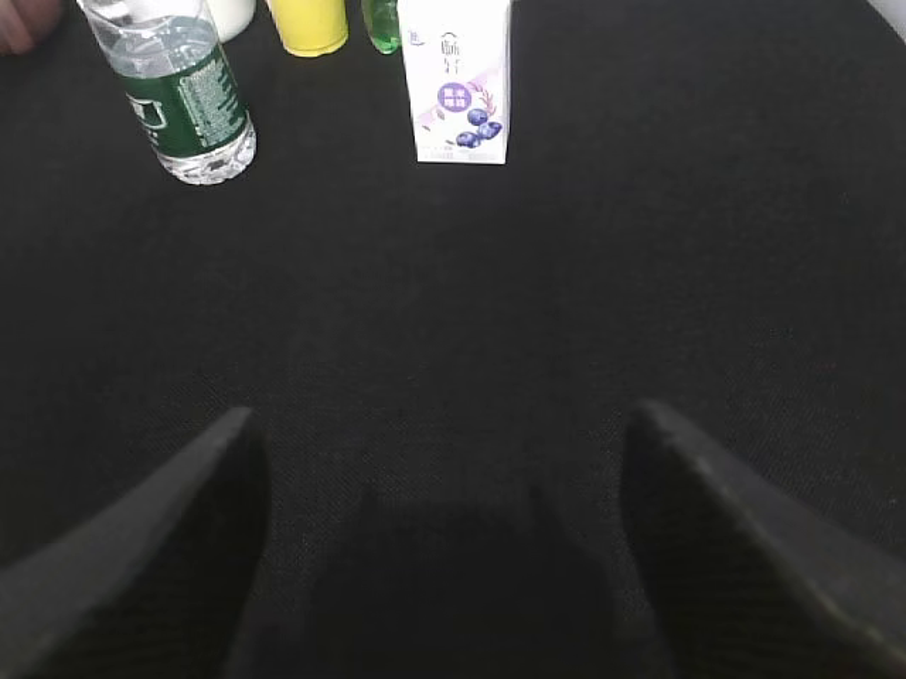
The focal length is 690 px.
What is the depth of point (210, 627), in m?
0.094
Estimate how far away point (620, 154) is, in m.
0.392
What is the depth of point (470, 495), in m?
0.283
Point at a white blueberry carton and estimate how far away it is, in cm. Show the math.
Pixel: (455, 38)
Edge pixels: (408, 82), (508, 82)
Size in the image = 508 - 408 = 100 px
True size ≈ 5.3 cm
Distance from the camera = focal length · true size / size in the image = 690 · 5.3 / 100 = 36.6 cm
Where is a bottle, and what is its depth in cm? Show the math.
Pixel: (162, 45)
Edge pixels: (131, 101), (225, 54)
Size in the image = √((225 - 131)² + (101 - 54)²) = 105 px
True size ≈ 5.3 cm
Distance from the camera = focal length · true size / size in the image = 690 · 5.3 / 105 = 34.8 cm
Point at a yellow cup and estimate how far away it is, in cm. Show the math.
Pixel: (313, 27)
Edge pixels: (278, 28), (347, 28)
Size in the image = 347 - 278 = 69 px
True size ≈ 4.6 cm
Distance from the camera = focal length · true size / size in the image = 690 · 4.6 / 69 = 46.0 cm
